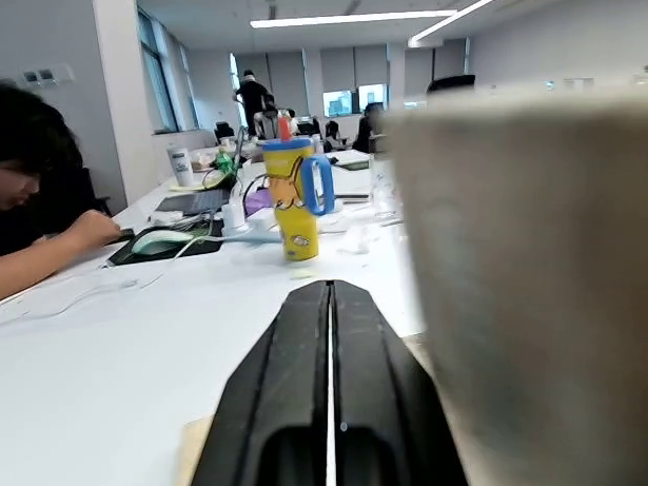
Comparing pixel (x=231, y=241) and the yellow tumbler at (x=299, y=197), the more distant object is pixel (x=231, y=241).
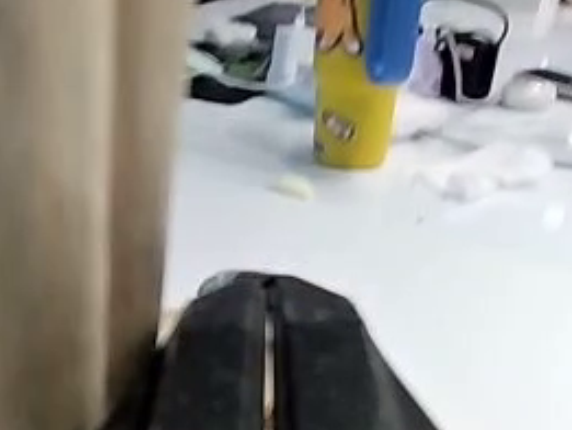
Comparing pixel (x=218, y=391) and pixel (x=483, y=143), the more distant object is pixel (x=483, y=143).
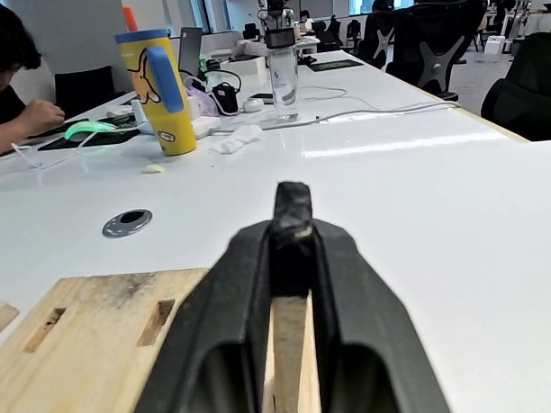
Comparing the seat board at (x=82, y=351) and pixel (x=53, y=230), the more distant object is pixel (x=53, y=230).
